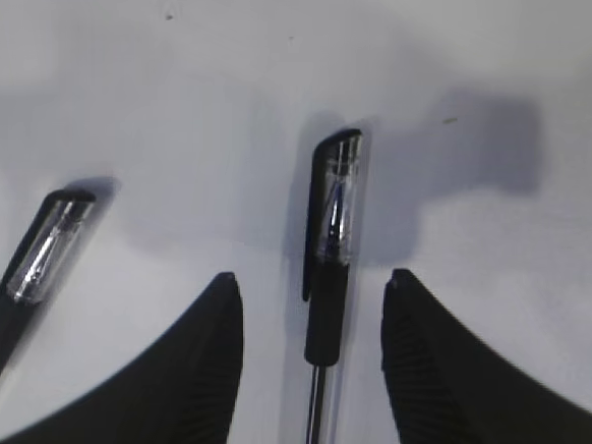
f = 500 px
What's the left-right separation from the fingertips to the pen located at (28,280)? Laterally, the pen located at (28,280) lies away from the gripper tips by 0.080 meters to the left.
Along the gripper's pointing direction, how far is the fingertip plane from the pen located at (28,280)? The pen located at (28,280) lies ahead of the gripper tips, along the gripper axis, by 0.022 meters.
